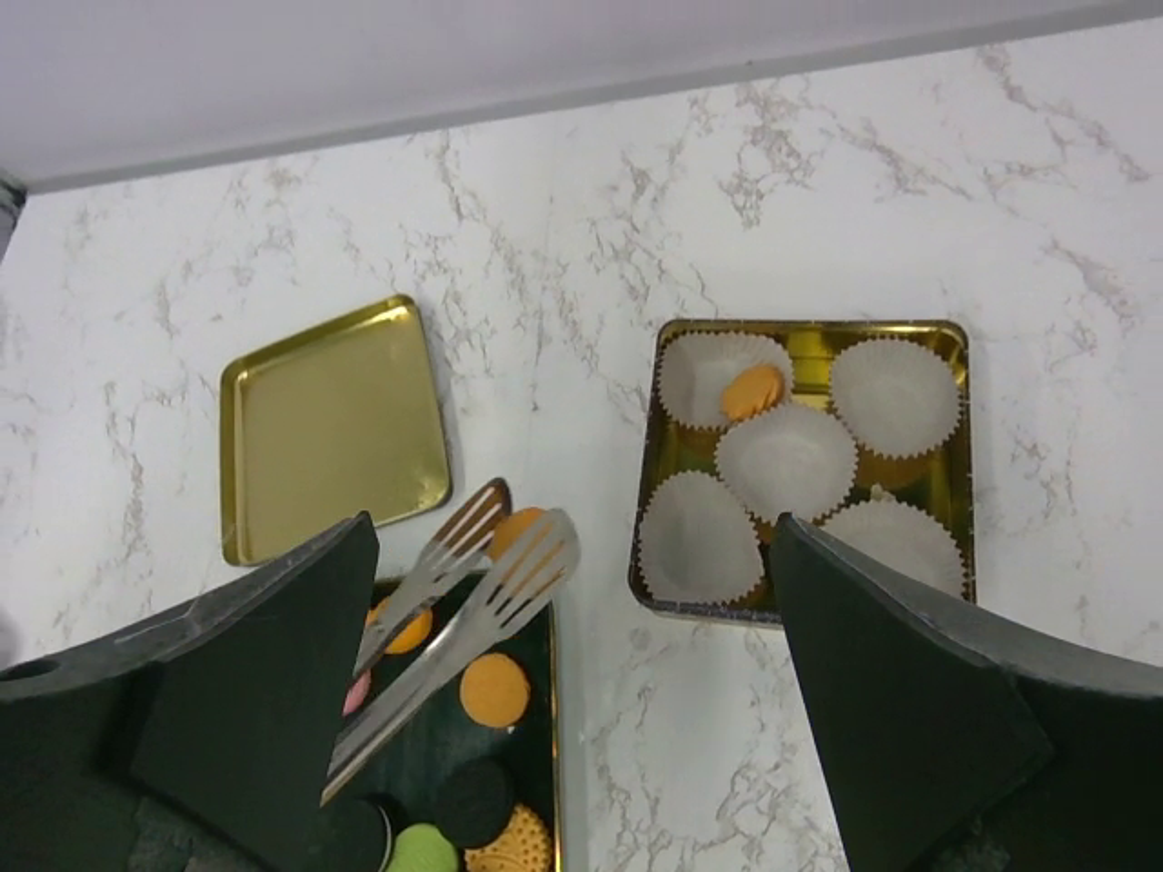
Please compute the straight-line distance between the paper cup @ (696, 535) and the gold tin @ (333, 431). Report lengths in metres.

About 0.285 m.

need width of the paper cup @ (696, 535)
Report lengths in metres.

I'd say 0.065 m.

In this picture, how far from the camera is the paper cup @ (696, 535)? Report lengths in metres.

Depth: 0.404 m.

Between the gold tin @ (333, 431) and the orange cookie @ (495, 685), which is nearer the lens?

The orange cookie is closest.

